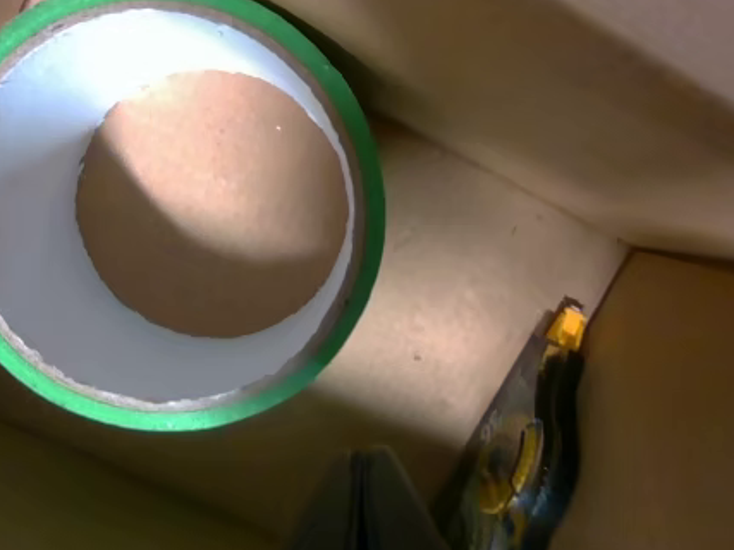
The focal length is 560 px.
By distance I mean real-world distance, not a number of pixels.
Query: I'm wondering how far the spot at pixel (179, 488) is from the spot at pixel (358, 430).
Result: 5.7 cm
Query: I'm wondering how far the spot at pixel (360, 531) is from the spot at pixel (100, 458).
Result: 12.7 cm
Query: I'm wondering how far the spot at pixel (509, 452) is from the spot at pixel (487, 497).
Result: 1.5 cm
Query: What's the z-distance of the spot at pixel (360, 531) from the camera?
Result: 6.8 cm
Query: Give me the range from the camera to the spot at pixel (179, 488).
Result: 16.8 cm
